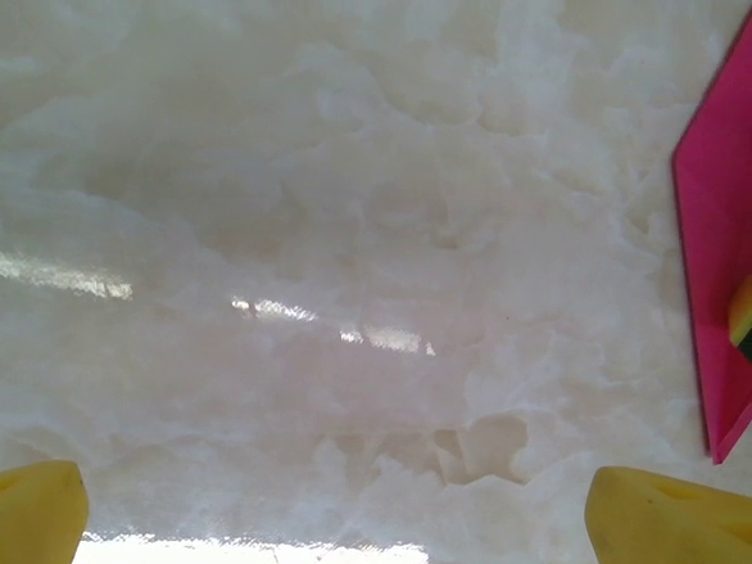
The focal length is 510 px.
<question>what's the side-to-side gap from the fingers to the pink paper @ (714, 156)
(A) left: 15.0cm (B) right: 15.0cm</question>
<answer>(B)</answer>
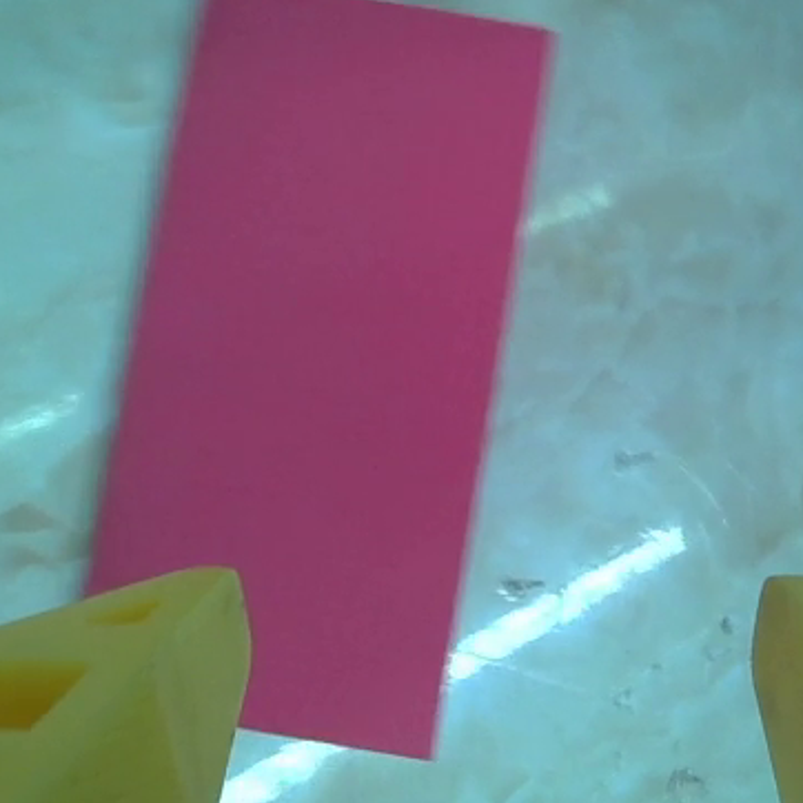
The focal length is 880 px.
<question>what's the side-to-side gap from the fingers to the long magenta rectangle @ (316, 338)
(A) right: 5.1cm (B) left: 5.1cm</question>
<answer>(B)</answer>
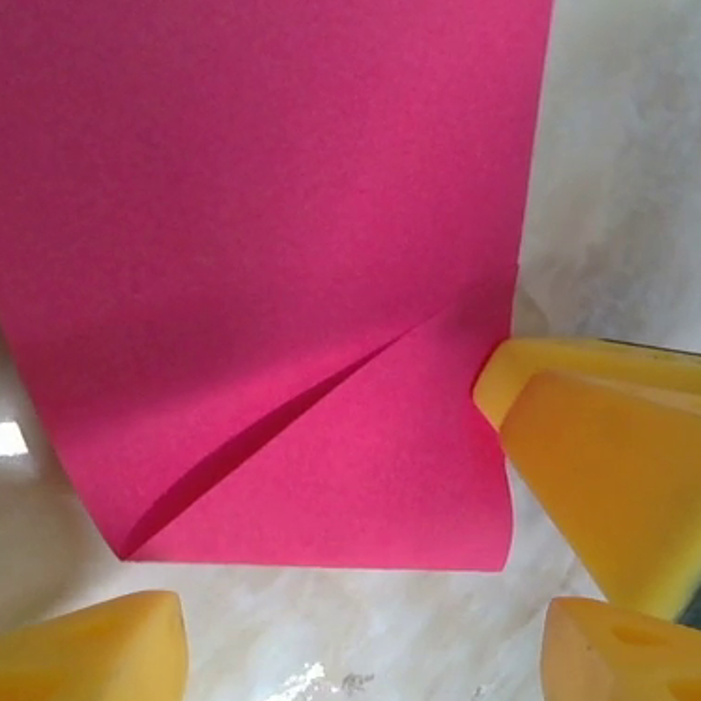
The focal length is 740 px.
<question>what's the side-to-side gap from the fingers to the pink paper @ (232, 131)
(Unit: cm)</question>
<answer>Left: 1.6cm.</answer>
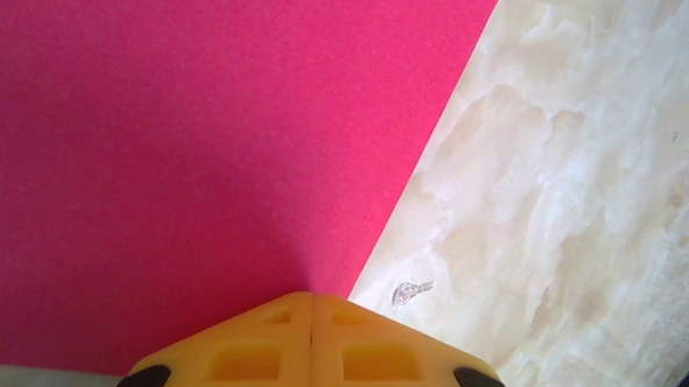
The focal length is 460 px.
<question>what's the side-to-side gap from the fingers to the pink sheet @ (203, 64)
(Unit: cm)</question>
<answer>Left: 1.6cm.</answer>
